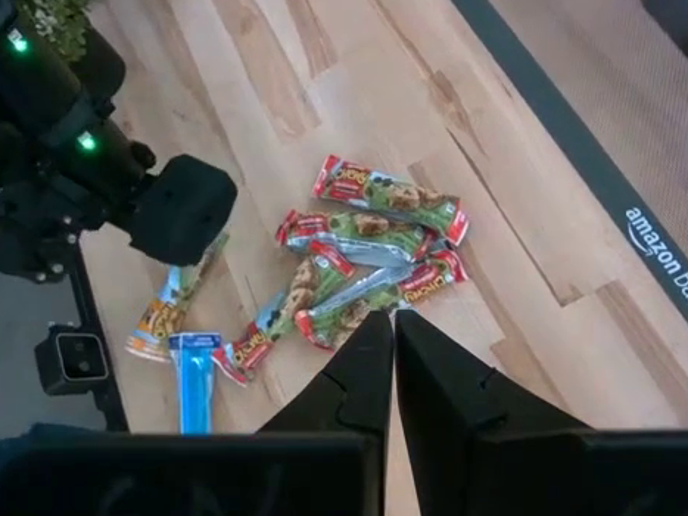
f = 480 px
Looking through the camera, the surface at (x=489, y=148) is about 0.37m away.
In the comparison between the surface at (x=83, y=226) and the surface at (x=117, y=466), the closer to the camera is the surface at (x=117, y=466).
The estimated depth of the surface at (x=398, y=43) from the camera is 0.42m.
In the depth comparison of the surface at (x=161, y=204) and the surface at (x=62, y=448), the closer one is the surface at (x=62, y=448).
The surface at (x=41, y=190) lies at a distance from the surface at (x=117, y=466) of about 0.29m.
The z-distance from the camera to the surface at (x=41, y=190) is 0.27m.
